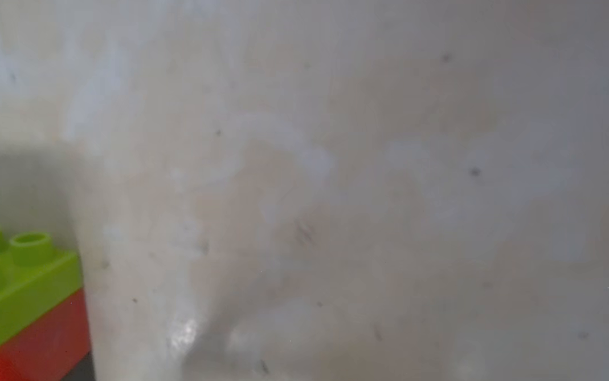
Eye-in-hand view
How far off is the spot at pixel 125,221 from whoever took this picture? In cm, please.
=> 8.6 cm
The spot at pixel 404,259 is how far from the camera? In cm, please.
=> 8.1 cm
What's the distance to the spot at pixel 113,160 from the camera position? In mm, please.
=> 83 mm
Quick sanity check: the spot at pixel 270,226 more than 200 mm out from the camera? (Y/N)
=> N
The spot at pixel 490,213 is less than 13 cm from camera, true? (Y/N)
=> Y
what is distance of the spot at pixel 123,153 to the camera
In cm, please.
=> 8.2 cm
